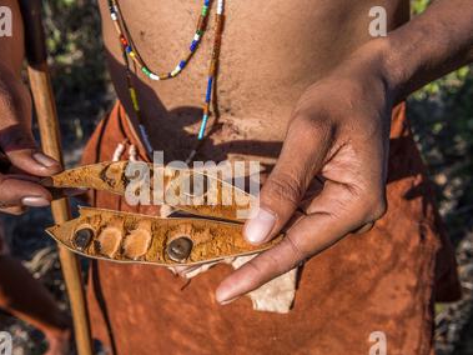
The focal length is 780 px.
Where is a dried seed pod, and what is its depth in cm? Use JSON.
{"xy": [156, 238], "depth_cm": 43.8}
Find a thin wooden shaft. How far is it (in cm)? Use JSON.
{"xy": [61, 215], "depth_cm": 58.2}
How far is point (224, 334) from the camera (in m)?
0.538
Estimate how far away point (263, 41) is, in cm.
45.0
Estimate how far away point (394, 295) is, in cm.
50.4
